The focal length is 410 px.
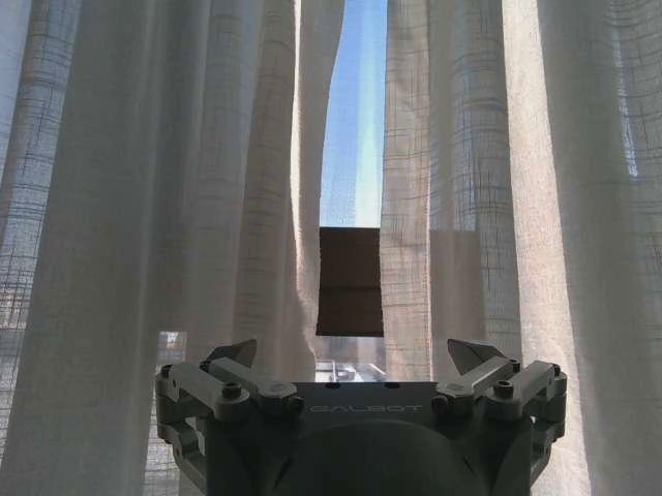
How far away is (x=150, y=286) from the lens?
0.408 m

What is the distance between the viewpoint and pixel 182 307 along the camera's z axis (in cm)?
41.1

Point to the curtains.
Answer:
(187, 206)

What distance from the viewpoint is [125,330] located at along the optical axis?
0.393 meters

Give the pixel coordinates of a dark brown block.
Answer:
(349, 278)
